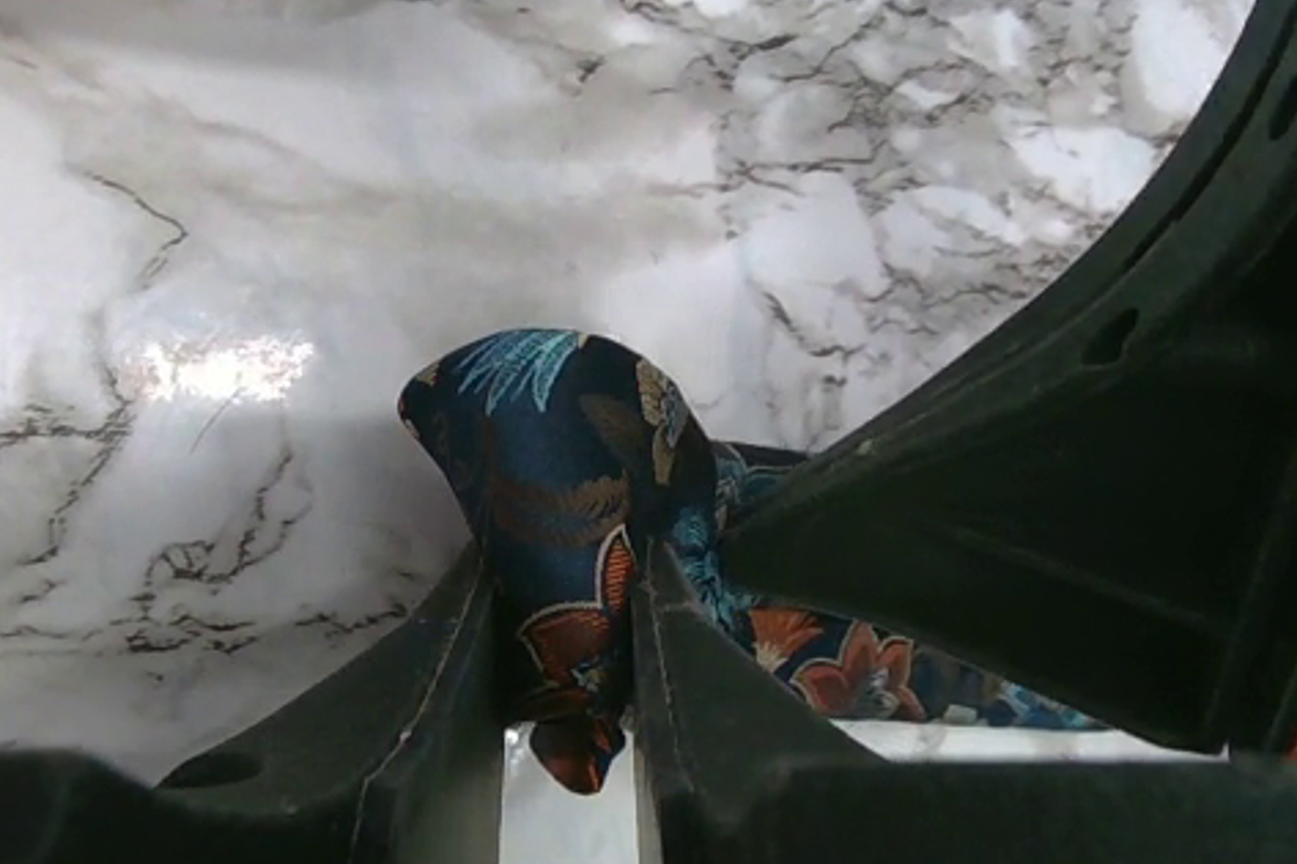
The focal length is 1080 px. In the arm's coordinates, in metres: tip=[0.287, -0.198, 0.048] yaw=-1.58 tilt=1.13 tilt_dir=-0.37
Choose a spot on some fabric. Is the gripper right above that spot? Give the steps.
Fabric: at (574, 459)
Where the gripper would land: (451, 569)
Error right in the picture ≈ -0.015 m, after correcting for the viewing angle (in raw pixels, the point is right of the landing spot)
Error up in the picture ≈ 0.012 m
Picture right, in the arm's axes = (cos(yaw), sin(yaw)) = (cos(-1.58), sin(-1.58)) = (-0.009, -1.000)
Picture up, in the arm's axes = (-sin(yaw), cos(yaw)) = (1.000, -0.009)
Move = error right · picture right + error up · picture up = -0.015 · (-0.009, -1.000) + 0.012 · (1.000, -0.009) = (0.012, 0.015) m
Goal = tip + move = (0.287, -0.198) + (0.012, 0.015) = (0.299, -0.183) m
Length of the move = √(0.012² + 0.015²) = 0.019 m
Lined up (within 0.02 m)? 0.019 < 0.02, so yes
